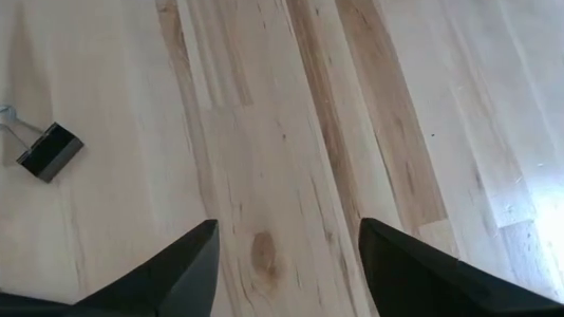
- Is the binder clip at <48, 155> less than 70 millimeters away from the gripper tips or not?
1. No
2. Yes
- 1
